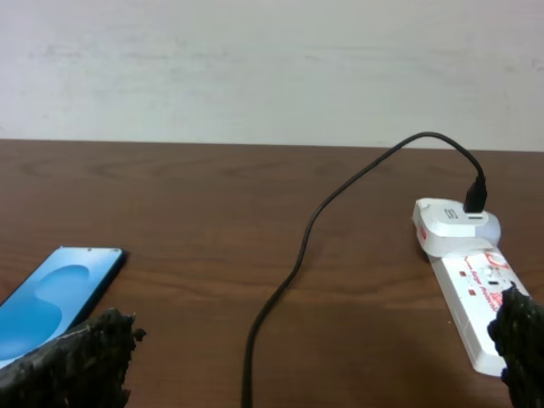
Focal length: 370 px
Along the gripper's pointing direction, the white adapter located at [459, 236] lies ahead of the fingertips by 218 millimetres.
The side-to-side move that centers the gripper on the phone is 213 millimetres left.
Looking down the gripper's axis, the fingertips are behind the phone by 169 millimetres.
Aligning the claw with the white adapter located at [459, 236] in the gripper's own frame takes 141 millimetres right and 94 millimetres down.
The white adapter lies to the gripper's right.
